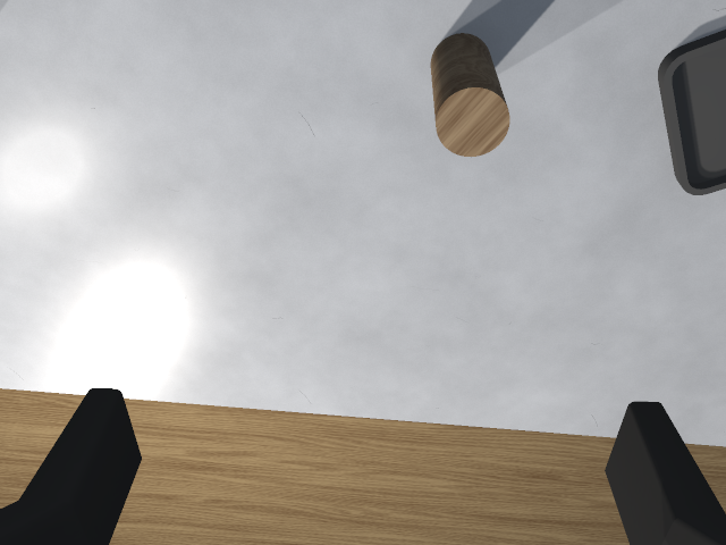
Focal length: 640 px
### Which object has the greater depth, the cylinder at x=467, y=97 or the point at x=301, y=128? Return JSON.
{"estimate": "point at x=301, y=128"}

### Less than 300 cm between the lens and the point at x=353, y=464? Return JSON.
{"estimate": true}

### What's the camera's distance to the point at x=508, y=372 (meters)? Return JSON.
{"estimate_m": 0.476}

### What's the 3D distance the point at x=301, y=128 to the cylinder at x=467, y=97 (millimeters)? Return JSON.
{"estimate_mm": 126}

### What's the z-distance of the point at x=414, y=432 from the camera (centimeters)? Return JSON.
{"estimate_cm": 166.8}

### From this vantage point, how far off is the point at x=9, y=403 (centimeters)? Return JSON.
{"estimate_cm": 168.8}

